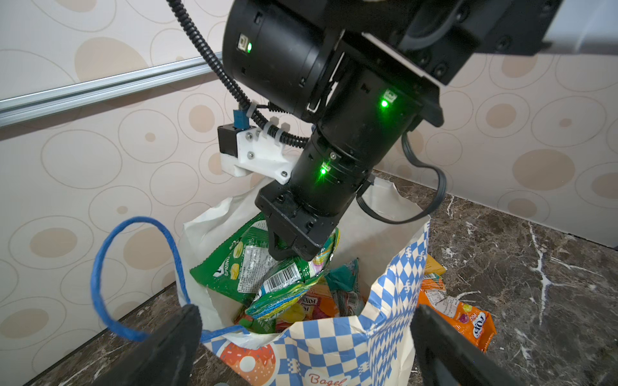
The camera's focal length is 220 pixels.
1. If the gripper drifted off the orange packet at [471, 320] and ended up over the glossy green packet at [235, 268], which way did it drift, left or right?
Left
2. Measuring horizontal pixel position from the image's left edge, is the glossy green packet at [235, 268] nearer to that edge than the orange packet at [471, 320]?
Yes
